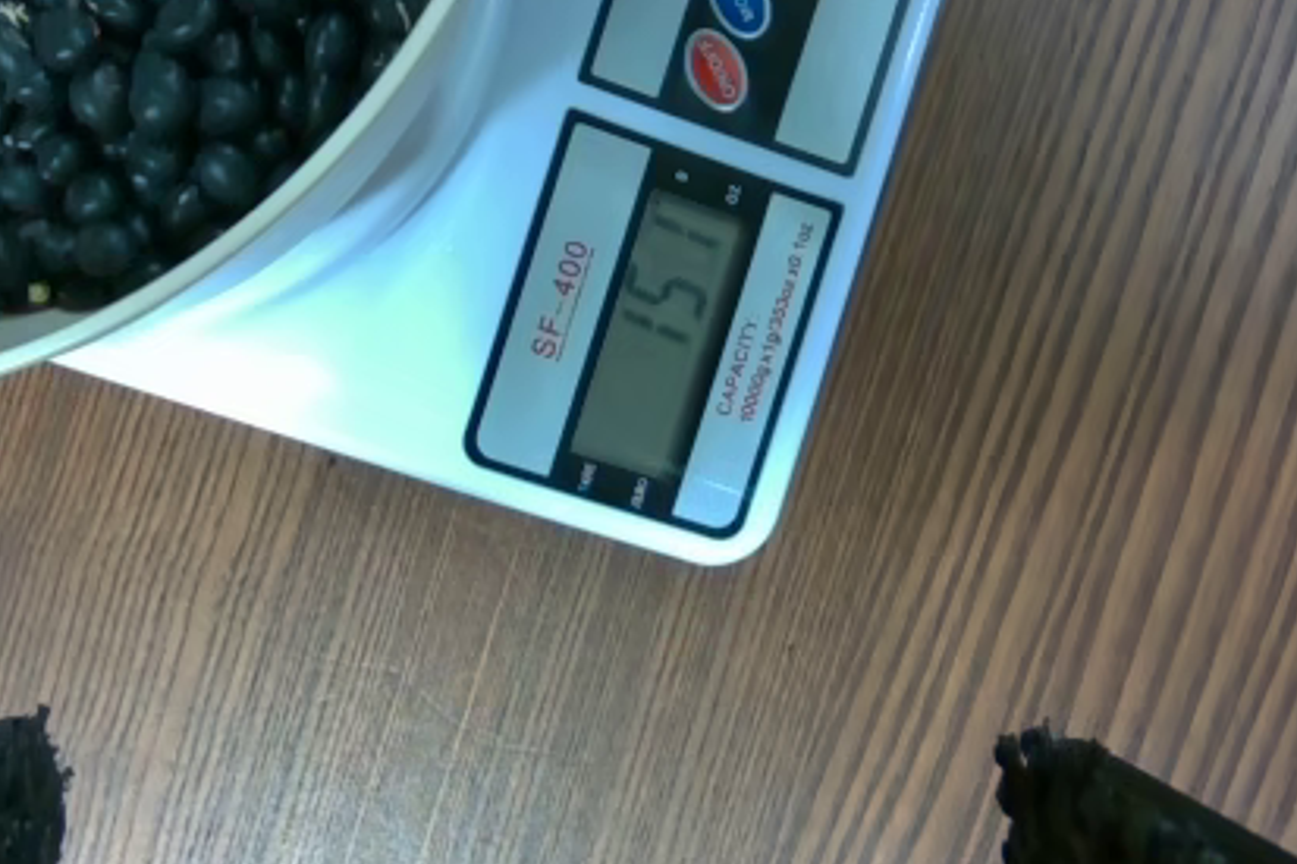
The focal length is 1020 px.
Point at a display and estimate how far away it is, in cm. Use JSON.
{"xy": [676, 287], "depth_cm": 19.1}
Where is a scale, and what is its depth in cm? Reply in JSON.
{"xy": [538, 334], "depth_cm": 18.8}
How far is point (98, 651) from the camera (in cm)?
21.2
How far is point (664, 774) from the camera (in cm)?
21.0
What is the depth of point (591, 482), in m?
0.191
